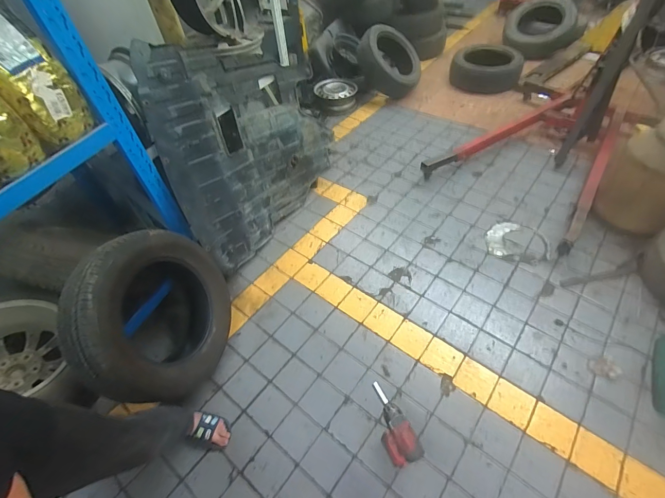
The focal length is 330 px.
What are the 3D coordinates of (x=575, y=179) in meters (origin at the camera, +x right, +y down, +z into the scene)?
(1.567, -0.447, 2.160)

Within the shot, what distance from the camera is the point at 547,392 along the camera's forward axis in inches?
53.84

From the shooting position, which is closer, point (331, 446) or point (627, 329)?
point (331, 446)

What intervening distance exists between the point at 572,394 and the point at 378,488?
872 millimetres

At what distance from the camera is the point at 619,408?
132.1 cm

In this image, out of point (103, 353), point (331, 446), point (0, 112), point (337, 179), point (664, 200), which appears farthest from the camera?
point (337, 179)

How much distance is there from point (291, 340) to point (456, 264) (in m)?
0.962

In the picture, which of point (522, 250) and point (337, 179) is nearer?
point (522, 250)

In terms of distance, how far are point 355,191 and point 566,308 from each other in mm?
1355

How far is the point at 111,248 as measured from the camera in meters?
1.177

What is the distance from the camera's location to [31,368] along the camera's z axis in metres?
1.311

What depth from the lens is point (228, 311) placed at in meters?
1.564

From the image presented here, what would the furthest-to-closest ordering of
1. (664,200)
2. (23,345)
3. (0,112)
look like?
(664,200), (23,345), (0,112)

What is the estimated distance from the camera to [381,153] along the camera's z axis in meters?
2.540

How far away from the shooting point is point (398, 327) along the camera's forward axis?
1602 mm

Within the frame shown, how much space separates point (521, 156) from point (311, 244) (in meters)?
1.618

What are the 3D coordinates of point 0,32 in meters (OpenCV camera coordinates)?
(-0.889, -0.581, 0.896)

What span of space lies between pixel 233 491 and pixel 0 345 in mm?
1143

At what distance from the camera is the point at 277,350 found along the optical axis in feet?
5.151

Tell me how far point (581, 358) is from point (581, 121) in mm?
1570

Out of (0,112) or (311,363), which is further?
(311,363)

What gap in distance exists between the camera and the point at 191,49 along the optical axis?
1422 mm

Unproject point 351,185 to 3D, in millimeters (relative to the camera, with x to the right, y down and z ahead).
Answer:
(132, -433, 2296)
